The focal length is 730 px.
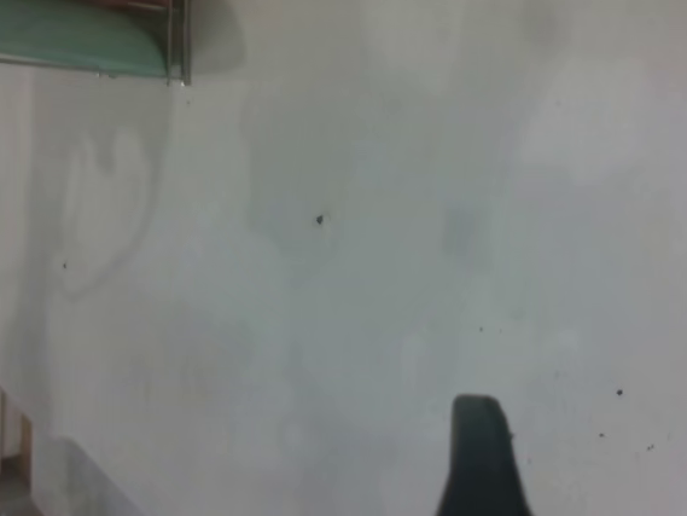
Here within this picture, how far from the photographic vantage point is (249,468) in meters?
0.392

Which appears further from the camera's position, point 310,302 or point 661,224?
point 310,302

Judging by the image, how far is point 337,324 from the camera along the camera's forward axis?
33.2 cm

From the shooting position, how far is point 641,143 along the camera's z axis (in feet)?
0.743

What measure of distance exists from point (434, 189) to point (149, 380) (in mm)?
257

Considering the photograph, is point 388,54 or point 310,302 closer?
point 388,54

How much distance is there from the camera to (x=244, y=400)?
1.279 ft

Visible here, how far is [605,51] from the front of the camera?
0.232m

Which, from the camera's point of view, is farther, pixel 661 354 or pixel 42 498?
pixel 42 498

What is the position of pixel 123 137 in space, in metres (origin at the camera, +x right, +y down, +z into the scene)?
(-0.135, -0.074, 0.457)

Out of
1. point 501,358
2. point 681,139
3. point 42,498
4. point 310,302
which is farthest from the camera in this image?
point 42,498

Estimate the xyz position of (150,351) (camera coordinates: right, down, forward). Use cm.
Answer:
(-11.9, 5.8, 45.7)

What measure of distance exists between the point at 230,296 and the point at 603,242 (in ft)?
0.694

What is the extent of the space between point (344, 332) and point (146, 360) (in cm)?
18.3

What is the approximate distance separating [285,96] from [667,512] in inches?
9.12

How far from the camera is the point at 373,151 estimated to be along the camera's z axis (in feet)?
1.008

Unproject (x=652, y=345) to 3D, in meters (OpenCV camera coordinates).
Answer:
(0.096, 0.027, 0.229)

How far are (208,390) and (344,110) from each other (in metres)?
0.185

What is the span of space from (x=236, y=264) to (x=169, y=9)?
140mm

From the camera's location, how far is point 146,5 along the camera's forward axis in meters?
0.392

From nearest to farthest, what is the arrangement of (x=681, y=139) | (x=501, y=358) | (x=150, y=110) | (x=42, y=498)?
1. (x=681, y=139)
2. (x=501, y=358)
3. (x=150, y=110)
4. (x=42, y=498)

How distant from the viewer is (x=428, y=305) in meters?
0.293

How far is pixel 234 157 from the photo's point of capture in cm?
37.7
